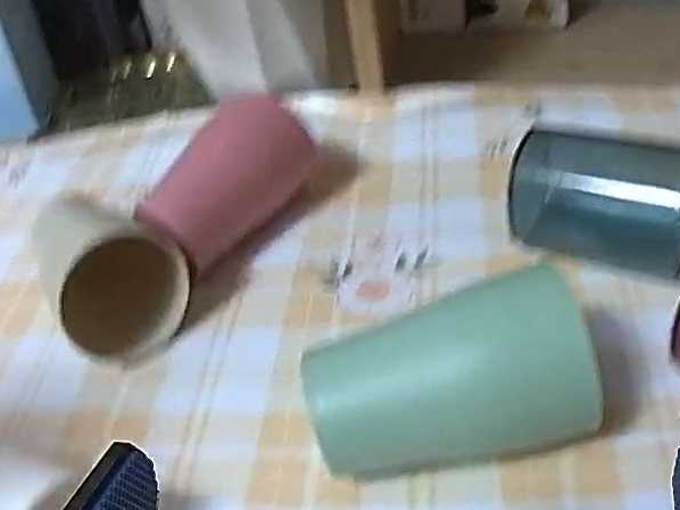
In image coordinates where y increases downward, which object has the smaller y value: the pale beige cup near (113, 276) or the green cup near (486, 373)?
Answer:
The pale beige cup
Which side of the green cup near (486, 373) is the pale beige cup near (113, 276) on, left or right?
Answer:
Left
Would pushing the pale beige cup near (113, 276) toward the green cup near (486, 373) send it rightward in this image?
Answer:
Yes
If pixel size alone were used to judge real size, would that method underestimate or overestimate the pink cup near (251, 158) relative to the green cup near (486, 373)?
Answer:
Underestimate
